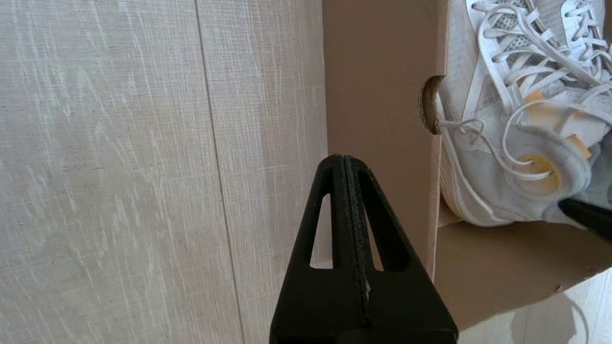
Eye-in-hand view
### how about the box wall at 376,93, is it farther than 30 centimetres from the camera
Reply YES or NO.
NO.

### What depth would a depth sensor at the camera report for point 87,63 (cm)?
It's about 20.3 centimetres away.

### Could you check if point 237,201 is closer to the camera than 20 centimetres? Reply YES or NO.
NO.

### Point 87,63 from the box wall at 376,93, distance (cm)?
Around 17.0 centimetres, point to point.

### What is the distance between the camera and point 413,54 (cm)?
Close to 17.1 centimetres.

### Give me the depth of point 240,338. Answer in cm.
It's 28.8 centimetres away.

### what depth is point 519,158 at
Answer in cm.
Looks like 23.7 centimetres.

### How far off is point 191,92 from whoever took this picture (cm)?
It's about 22.9 centimetres away.

